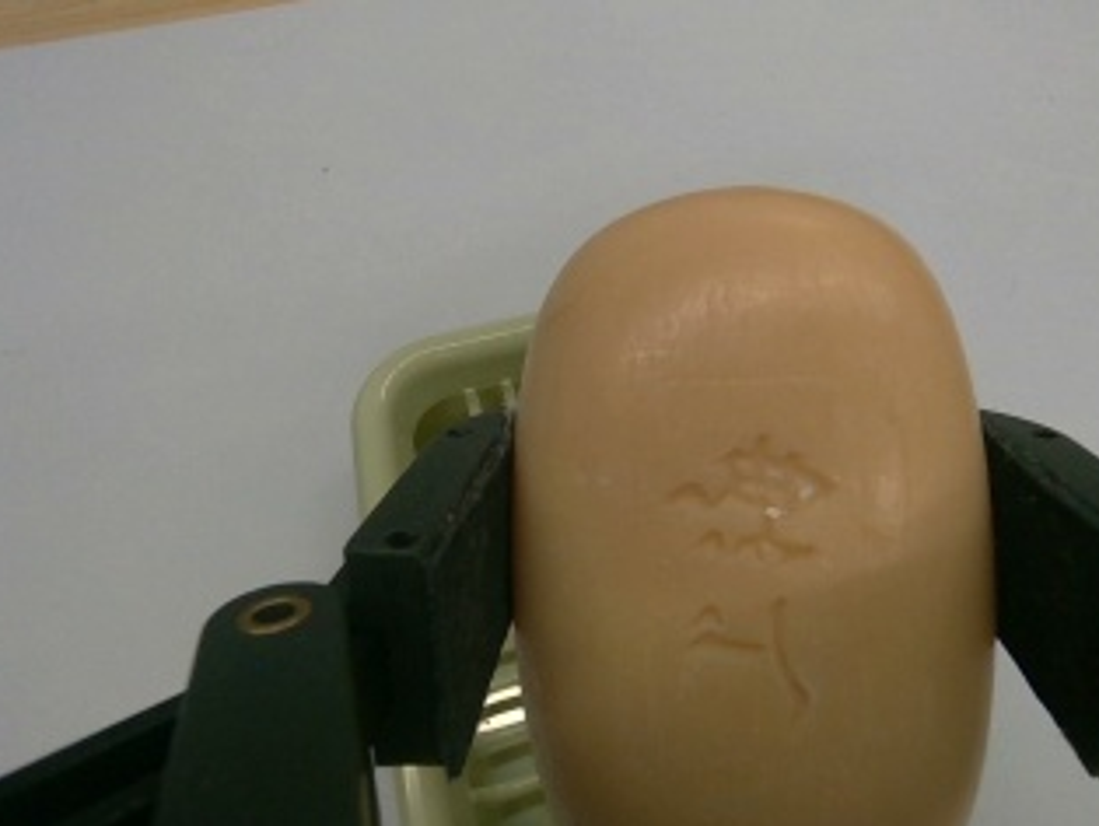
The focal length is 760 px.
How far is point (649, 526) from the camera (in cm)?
7.6
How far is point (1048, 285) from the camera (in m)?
0.223
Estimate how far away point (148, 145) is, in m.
0.241
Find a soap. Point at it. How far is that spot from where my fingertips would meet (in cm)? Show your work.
Where the fingertips would meet: pixel (726, 470), depth ≈ 11.4 cm
Soap: pixel (750, 516), depth ≈ 7.5 cm
Ahead = object depth − fingertip depth = 7.5 − 11.4 = -3.9 cm
Right of the fingertips ≈ -0.1 cm
Down from the fingertips ≈ 0.2 cm
Total distance = √(ahead² + right² + down²) = √((-3.9)² + (-0.1)² + 0.2²) = 3.9 cm
